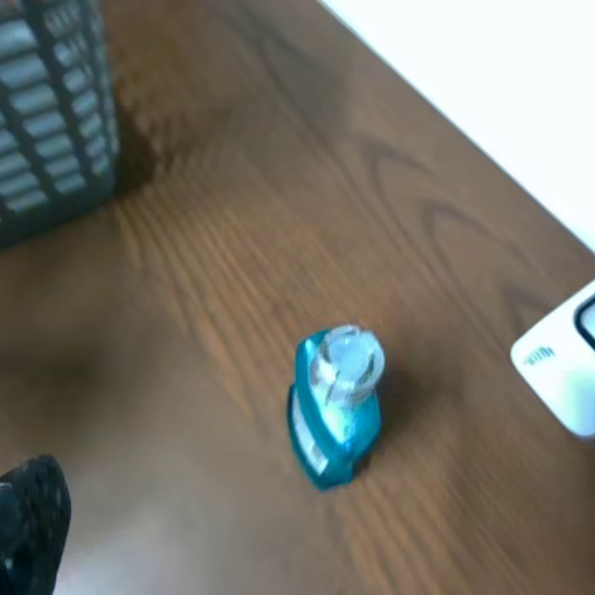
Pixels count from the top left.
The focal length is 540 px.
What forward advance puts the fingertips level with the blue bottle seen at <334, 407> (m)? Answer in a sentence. The forward offset of the blue bottle seen at <334, 407> from the gripper's fingertips along the gripper's axis is 0.146 metres.
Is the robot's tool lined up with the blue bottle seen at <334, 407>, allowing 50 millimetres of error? No
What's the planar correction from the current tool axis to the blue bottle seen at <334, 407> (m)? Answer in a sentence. Aligning the claw with the blue bottle seen at <334, 407> in the end effector's frame takes 0.003 metres right and 0.089 metres down.
